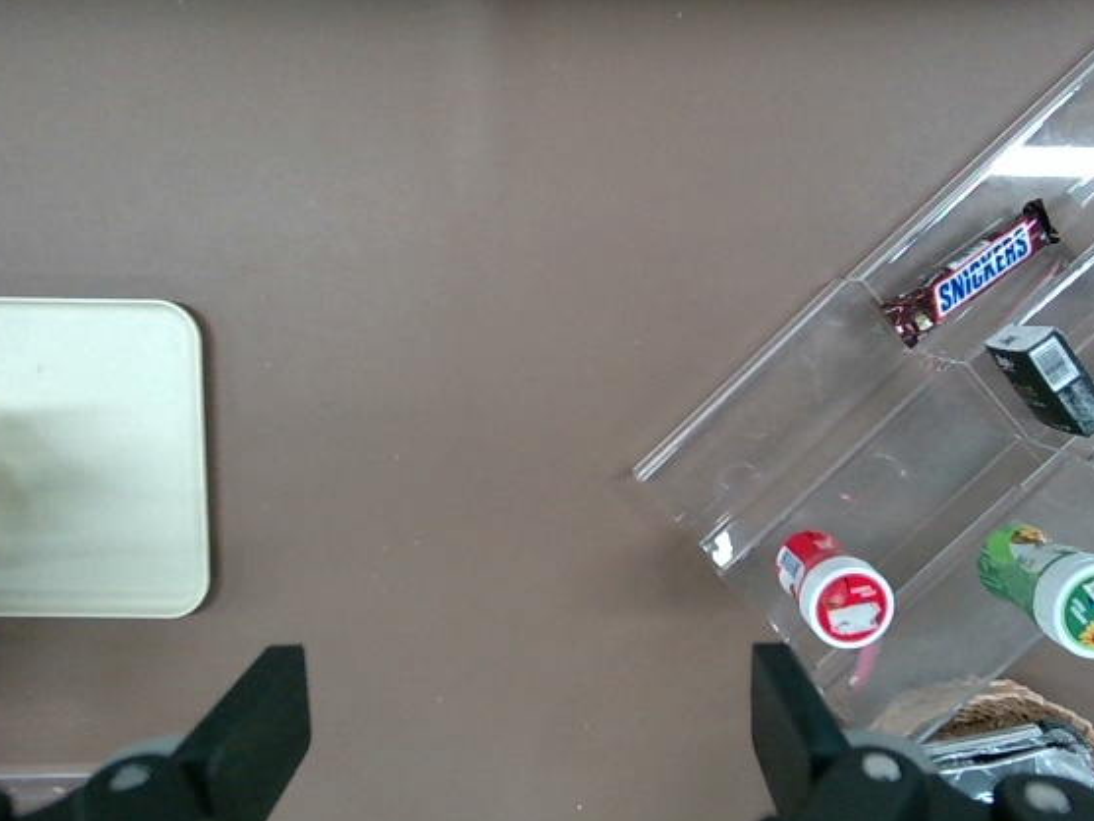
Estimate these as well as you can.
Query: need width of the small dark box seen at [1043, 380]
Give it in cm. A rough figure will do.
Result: 4 cm.
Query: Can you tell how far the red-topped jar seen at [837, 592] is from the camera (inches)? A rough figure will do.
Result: 17 in.
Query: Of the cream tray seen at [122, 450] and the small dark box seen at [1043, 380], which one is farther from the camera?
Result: The cream tray.
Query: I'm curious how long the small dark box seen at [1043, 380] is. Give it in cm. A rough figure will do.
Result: 8 cm.
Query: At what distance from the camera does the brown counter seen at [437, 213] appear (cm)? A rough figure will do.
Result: 60 cm.
